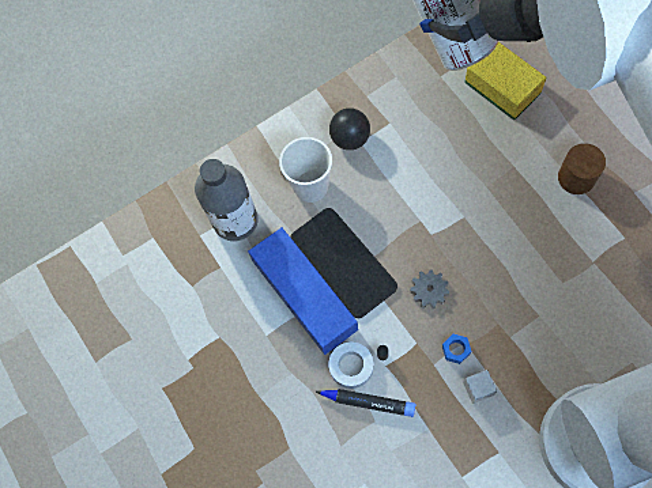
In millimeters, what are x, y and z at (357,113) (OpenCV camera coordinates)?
(42, -174, 1045)

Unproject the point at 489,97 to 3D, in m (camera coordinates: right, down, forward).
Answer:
(0.229, -0.205, 1.088)

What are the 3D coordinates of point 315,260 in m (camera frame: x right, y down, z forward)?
(-0.014, 0.022, 1.021)

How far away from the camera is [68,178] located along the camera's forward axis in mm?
1883

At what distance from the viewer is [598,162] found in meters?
0.999

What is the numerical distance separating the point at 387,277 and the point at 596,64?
18.94 inches

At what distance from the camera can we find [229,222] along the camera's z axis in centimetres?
98.7

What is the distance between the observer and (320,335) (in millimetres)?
947

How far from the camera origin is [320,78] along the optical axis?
6.354 ft

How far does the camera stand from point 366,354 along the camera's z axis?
959 mm

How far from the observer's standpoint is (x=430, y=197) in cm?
105.1

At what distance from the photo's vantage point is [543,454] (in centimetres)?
90.2

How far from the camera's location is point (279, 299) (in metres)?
1.013

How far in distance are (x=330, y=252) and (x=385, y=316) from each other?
0.114m
